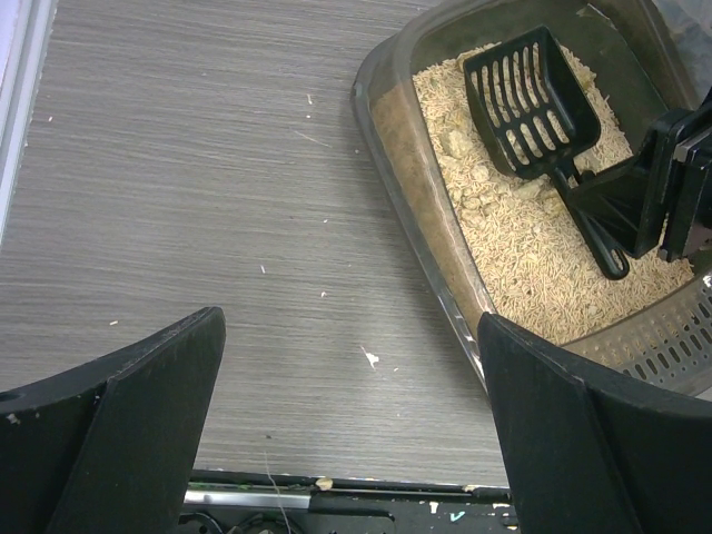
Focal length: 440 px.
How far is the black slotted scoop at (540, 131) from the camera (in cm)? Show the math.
Actual size ≈ 21.9 cm
Edges: (500, 45), (610, 278)
Size in the image = √((610 - 500)² + (278 - 45)²) = 258 px
Depth = focal length × actual size / size in the image = 440 × 21.9 / 258 = 37.3 cm
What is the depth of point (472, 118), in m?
0.389
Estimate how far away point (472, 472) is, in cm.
36.5
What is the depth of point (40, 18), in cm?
39.8
